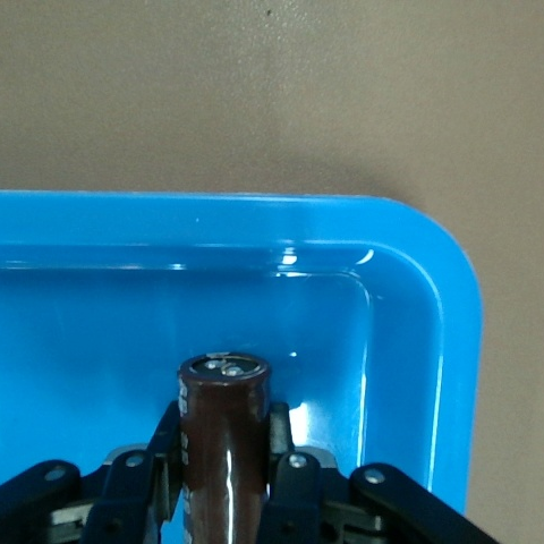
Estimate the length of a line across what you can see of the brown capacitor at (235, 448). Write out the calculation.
Physical size ~ 2.6 cm
Opposite edges: (181, 448), (269, 448)
Size in the image = 269 - 181 = 88 px
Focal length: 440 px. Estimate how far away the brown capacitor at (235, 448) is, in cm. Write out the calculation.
Distance from the camera = focal length * physical size / size in the image = 440 * 2.6 / 88 = 13.0 cm
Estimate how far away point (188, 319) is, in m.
0.15
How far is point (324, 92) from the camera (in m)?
0.14
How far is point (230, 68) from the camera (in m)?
0.14
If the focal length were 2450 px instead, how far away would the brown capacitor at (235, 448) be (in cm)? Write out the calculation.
Distance from the camera = focal length * physical size / size in the image = 2450 * 2.6 / 88 = 72.4 cm
